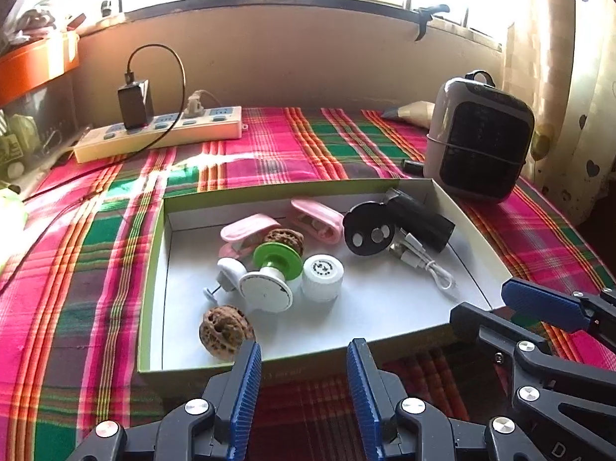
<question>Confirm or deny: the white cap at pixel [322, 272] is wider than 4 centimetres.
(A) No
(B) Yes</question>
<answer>A</answer>
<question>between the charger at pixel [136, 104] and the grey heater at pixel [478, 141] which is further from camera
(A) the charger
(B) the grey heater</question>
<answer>A</answer>
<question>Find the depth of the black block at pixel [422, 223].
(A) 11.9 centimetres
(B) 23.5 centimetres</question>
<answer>B</answer>
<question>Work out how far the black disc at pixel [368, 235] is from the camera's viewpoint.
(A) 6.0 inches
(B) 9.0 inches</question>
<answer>B</answer>
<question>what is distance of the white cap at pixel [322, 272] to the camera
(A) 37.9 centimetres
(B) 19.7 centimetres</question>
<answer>B</answer>
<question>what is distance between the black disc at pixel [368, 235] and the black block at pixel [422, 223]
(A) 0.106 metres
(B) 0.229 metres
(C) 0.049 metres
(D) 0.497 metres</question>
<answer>C</answer>
